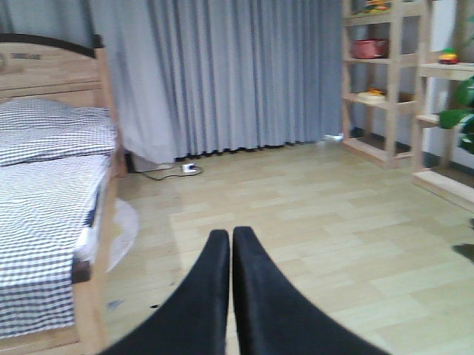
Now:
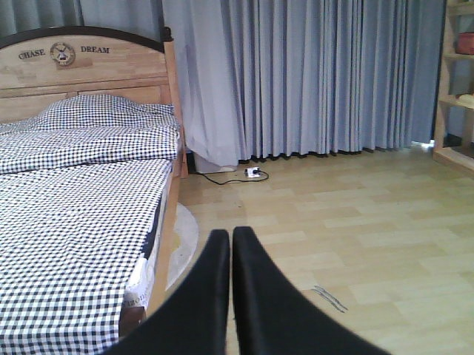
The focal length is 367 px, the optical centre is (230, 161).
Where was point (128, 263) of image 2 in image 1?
[74, 231]
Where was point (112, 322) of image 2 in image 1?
[64, 272]
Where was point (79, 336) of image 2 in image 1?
[36, 286]
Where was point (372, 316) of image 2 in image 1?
[284, 270]
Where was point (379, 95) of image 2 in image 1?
[295, 95]
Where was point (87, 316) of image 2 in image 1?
[42, 270]
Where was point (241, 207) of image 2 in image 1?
[177, 198]
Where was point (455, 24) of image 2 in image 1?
[350, 33]
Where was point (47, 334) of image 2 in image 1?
[9, 286]
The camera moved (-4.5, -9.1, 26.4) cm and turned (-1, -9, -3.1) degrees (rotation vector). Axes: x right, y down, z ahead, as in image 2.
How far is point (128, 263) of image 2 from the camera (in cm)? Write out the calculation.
Same point in image 1: (74, 231)
Lens distortion: small
Without the rotation = (74, 231) rotated by (1, 9, 3.1) degrees = (136, 214)
Parallax in y = 214 − 263 = -49 px
Pixels from centre = 214 − 161 = 53 px
Depth = (focal length × move down − pixels from centre × move ahead) ÷ parallax = (367 × (-9.1) − 53 × 26.4) ÷ (-49) = (-3339.7 − 1399.2) ÷ (-49) = -4738.9 ÷ (-49) = 96.7 cm
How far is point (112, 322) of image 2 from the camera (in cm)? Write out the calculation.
Same point in image 1: (64, 272)
Lens distortion: small
Without the rotation = (64, 272) rotated by (1, 9, 3.1) degrees = (125, 252)
Parallax in y = 252 − 322 = -70 px
Pixels from centre = 252 − 161 = 91 px
Depth = (focal length × move down − pixels from centre × move ahead) ÷ parallax = (367 × (-9.1) − 91 × 26.4) ÷ (-70) = (-3339.7 − 2402.4) ÷ (-70) = -5742.1 ÷ (-70) = 82.0 cm
